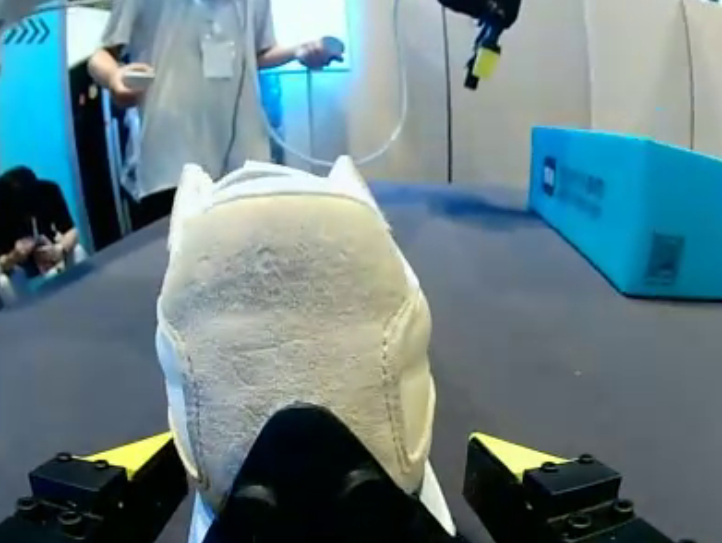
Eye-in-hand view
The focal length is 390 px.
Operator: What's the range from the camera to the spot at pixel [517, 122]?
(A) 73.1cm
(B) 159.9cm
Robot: B
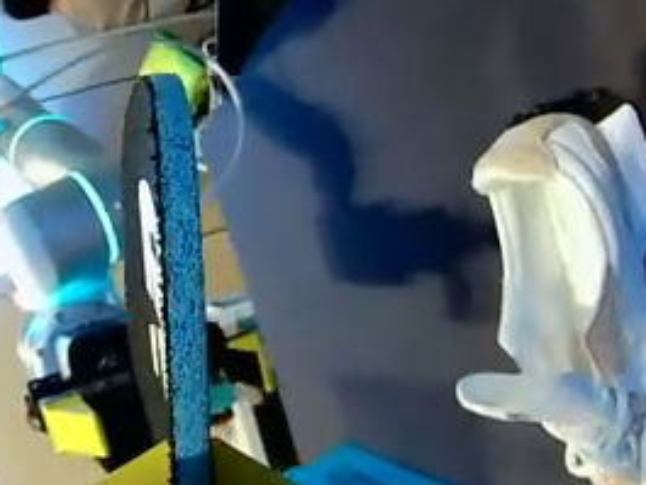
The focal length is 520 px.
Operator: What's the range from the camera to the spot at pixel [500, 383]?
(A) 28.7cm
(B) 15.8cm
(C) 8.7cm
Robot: A
